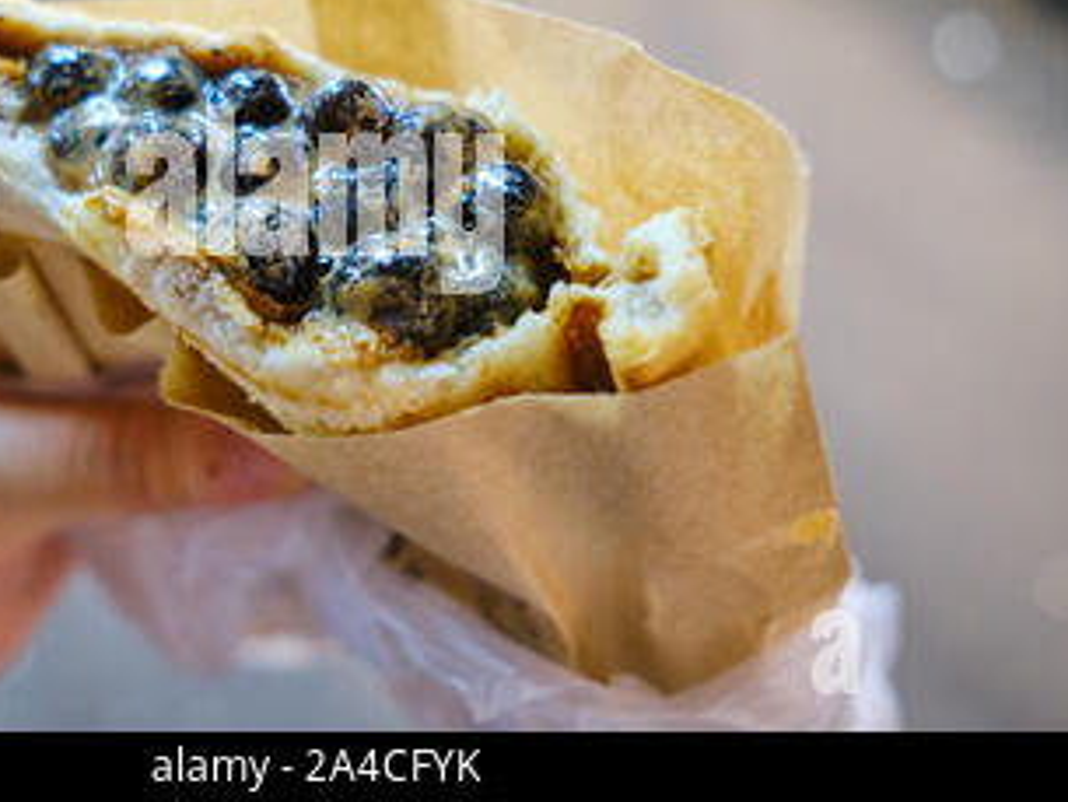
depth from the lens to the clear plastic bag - 251mm
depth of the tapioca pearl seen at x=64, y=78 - 234mm
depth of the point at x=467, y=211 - 218mm
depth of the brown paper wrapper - 214mm
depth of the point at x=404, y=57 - 242mm
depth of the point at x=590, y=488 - 216mm
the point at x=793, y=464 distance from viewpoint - 214mm
